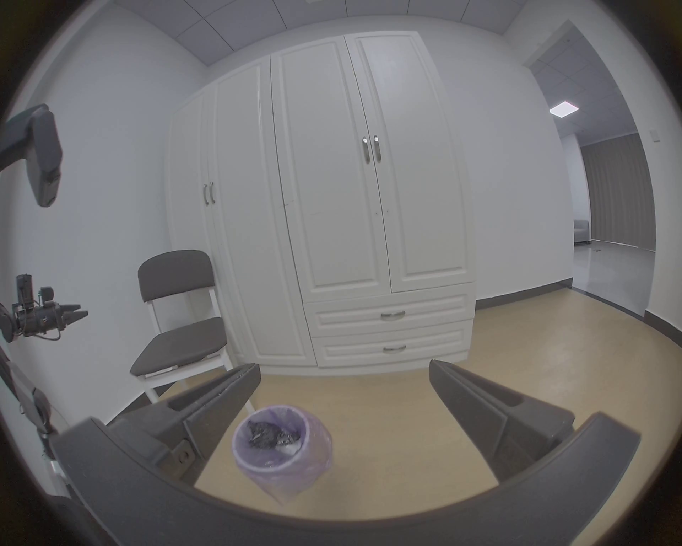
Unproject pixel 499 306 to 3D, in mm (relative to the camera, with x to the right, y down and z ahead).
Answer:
(1319, 278, 1229)

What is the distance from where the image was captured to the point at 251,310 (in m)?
0.879

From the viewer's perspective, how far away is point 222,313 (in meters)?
0.911

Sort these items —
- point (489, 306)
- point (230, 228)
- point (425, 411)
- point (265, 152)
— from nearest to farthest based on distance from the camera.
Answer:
point (425, 411), point (265, 152), point (230, 228), point (489, 306)

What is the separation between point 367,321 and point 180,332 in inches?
34.10

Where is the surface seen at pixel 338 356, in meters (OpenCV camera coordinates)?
(-0.012, 0.416, 0.877)

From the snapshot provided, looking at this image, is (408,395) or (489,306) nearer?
(408,395)

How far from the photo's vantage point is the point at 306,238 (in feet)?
2.509

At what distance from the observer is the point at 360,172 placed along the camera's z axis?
68.0 cm

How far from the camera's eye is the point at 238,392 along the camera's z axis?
2.61 inches

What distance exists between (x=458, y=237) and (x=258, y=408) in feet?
3.940

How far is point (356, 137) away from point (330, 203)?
0.299 meters

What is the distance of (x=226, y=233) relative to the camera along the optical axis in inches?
31.61

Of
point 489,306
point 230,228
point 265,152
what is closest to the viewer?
point 265,152

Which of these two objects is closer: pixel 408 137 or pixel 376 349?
pixel 408 137

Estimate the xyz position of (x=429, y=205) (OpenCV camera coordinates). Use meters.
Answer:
(0.360, -0.274, 0.675)

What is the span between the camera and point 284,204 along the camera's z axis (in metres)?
0.743

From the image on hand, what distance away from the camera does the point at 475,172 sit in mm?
1049

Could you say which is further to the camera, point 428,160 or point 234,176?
point 234,176

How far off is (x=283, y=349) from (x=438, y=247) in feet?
2.927

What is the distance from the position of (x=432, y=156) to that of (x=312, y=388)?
3.965ft

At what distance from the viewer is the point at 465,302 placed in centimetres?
73.7

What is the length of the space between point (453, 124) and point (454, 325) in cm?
90.4
